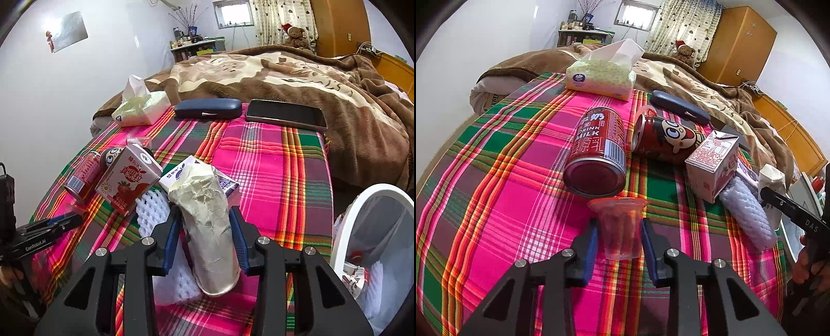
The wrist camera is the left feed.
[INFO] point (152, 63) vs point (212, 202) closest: point (212, 202)
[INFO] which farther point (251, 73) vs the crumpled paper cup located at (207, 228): point (251, 73)
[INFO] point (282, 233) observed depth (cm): 14
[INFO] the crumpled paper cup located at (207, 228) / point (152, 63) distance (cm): 225
